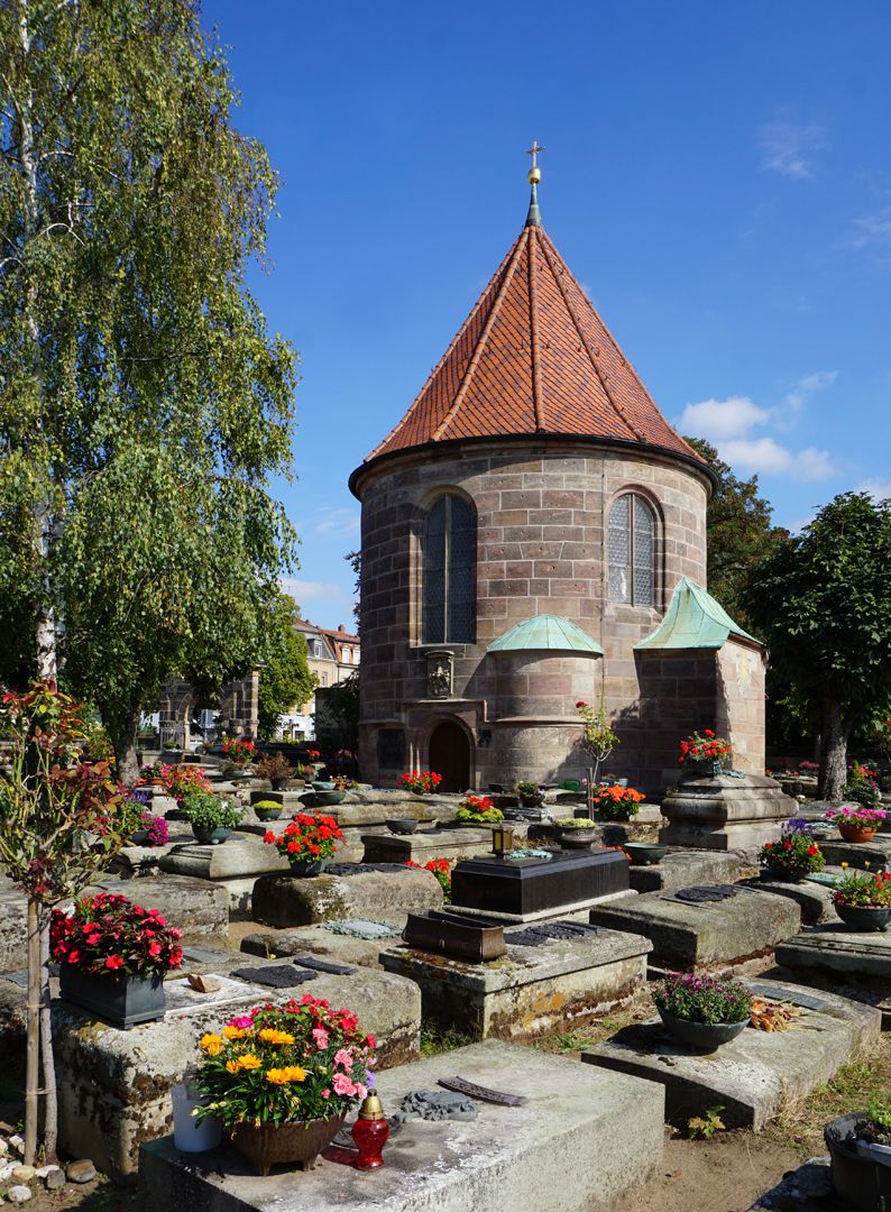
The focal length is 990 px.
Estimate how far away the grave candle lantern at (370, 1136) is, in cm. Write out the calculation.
Edges: (368, 1093), (380, 1167)
Actual size ≈ 29.0 cm
Size in pixels = √((380 − 368)² + (1167 − 1093)²) = 75 px
Depth = focal length × actual size ÷ size in pixels = 990 × 29.0 ÷ 75 = 382.8 cm
